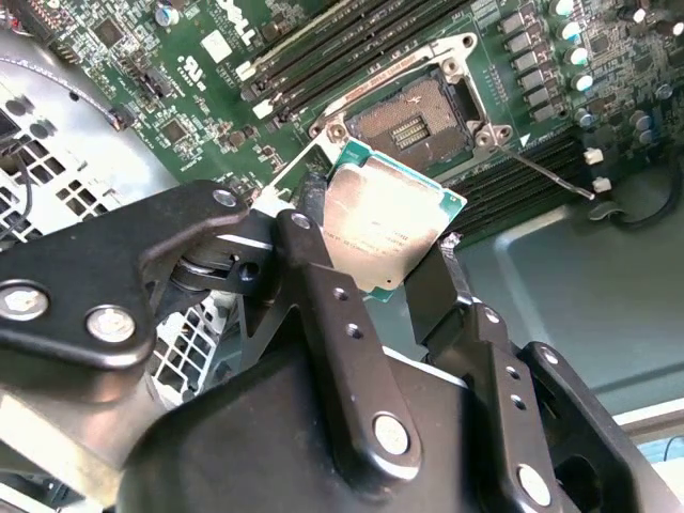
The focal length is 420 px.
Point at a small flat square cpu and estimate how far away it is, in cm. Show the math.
Pixel: (390, 219)
Edges: (325, 194), (427, 251)
Apparent size = √((427 - 325)² + (251 - 194)²) = 117 px
Real size ≈ 4.1 cm
Distance = focal length · real size / apparent size = 420 · 4.1 / 117 = 14.7 cm
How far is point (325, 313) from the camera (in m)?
0.076
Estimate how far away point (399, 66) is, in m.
0.225
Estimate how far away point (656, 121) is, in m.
0.237
